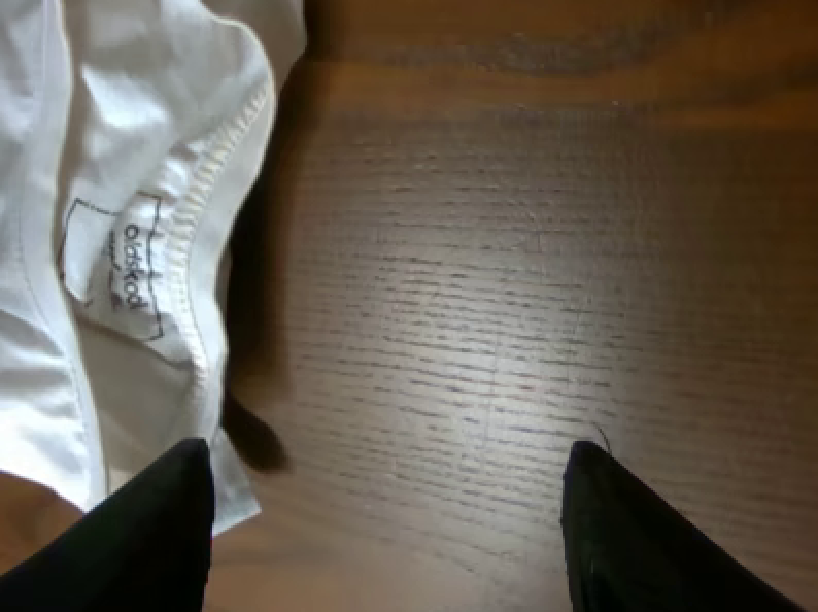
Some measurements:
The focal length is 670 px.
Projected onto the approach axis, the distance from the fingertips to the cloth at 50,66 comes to 13.3 cm.
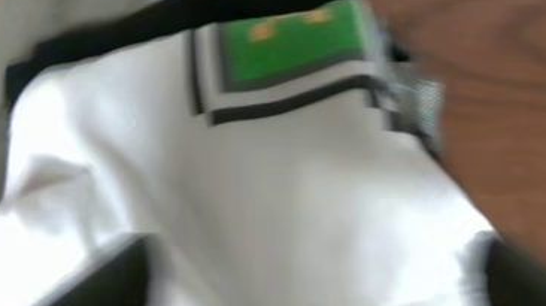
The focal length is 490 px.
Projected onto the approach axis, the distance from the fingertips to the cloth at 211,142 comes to 9.8 cm.
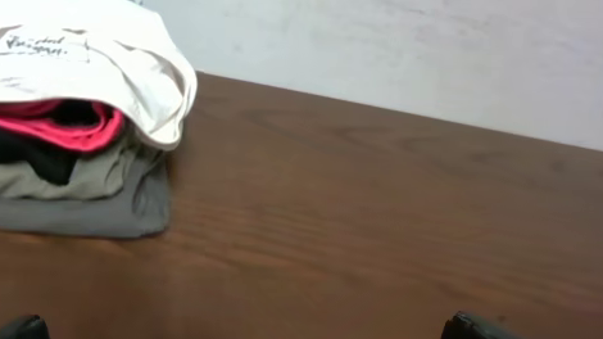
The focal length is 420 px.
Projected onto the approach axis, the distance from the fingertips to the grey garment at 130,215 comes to 18.3 cm.
